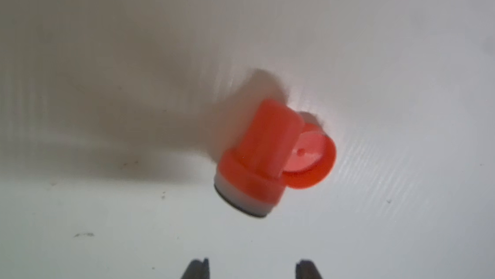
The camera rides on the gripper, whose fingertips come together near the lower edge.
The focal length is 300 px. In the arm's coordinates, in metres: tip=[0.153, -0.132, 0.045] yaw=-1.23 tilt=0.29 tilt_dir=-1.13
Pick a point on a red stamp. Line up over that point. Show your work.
Red stamp: pixel (254, 156)
Where the gripper would land: (226, 193)
Gap right in the image ≈ 0.008 m
Gap up in the image ≈ 0.028 m
Image right, in the arm's axes = (cos(yaw), sin(yaw)) = (cos(-1.23), sin(-1.23)) = (0.334, -0.942)
Image up, in the arm's axes = (-sin(yaw), cos(yaw)) = (0.942, 0.334)
Move = gap right * image right + gap up * image up = 0.008 * (0.334, -0.942) + 0.028 * (0.942, 0.334) = (0.029, 0.002) m
New position = tip + move = (0.153, -0.132) + (0.029, 0.002) = (0.182, -0.130) m
Distance to move = sqrt(0.029^2 + 0.002^2) = 0.029 m
Lined up before moving (within 0.02 m)? 0.029 >= 0.02, so no
